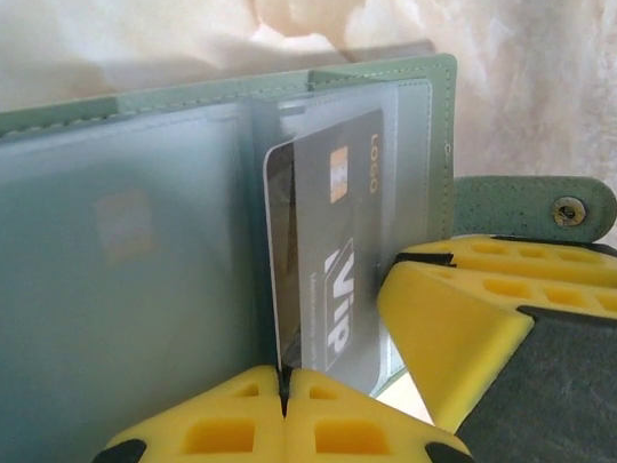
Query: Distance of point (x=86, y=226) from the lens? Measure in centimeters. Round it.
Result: 6
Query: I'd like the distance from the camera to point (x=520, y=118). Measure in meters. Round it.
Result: 0.20
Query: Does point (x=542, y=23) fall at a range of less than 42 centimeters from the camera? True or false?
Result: True.
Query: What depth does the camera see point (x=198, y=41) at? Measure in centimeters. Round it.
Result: 8
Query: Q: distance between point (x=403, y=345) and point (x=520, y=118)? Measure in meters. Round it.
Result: 0.13
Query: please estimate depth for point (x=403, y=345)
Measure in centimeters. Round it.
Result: 12
